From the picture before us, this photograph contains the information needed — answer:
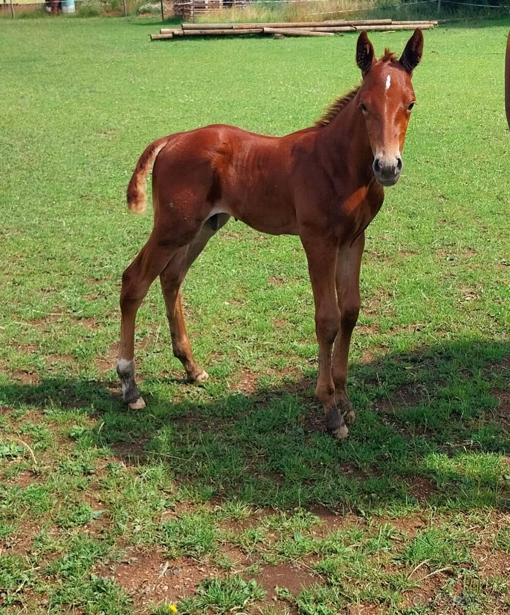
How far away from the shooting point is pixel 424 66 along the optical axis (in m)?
16.6

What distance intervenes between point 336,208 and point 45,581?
2246 millimetres

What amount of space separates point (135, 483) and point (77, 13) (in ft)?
125

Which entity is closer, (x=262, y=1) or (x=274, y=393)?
(x=274, y=393)

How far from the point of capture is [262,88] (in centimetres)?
1454

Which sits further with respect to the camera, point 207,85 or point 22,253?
point 207,85

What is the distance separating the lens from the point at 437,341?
4621 millimetres

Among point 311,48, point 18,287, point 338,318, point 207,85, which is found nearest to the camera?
point 338,318

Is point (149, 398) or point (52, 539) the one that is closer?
point (52, 539)

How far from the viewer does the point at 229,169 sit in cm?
375

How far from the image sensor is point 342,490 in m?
3.18

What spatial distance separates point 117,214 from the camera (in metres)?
7.43

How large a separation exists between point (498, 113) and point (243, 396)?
31.9ft

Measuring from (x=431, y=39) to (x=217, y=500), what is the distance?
22.7 meters

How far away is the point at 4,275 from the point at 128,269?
235 cm

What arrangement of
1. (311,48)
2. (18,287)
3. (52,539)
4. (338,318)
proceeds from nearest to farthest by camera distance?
1. (52,539)
2. (338,318)
3. (18,287)
4. (311,48)

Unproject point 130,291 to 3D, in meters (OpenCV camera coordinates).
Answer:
(-0.77, -0.10, 3.95)

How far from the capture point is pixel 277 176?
364 centimetres

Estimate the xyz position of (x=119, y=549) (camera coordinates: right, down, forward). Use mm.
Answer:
(-608, 1084, 2834)

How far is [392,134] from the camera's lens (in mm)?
2994

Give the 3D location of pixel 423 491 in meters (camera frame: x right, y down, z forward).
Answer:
(0.85, 0.93, 3.20)

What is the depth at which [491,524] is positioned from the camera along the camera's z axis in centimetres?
295

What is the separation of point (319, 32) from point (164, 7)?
48.0ft
